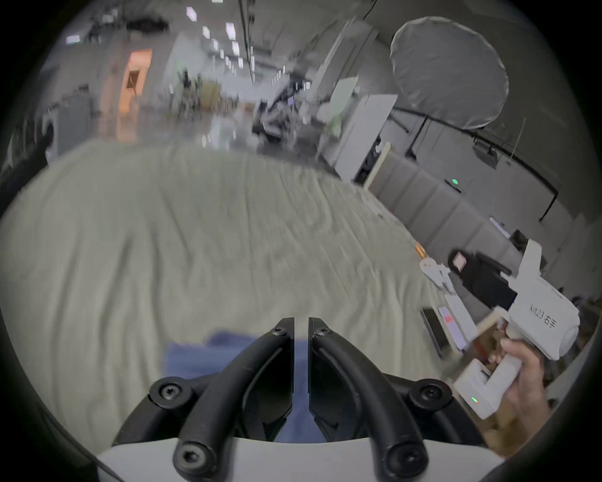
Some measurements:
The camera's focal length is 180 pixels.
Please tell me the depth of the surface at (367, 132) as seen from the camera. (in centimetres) Approximately 248.8 centimetres.
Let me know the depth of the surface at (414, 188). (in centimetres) Approximately 86.3 centimetres.
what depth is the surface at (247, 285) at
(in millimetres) Approximately 305 millimetres.
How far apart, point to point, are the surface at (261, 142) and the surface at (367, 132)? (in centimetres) Approximately 179.3 centimetres.
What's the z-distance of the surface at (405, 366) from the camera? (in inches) Approximately 10.7 inches.
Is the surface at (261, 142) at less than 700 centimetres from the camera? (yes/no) Yes.
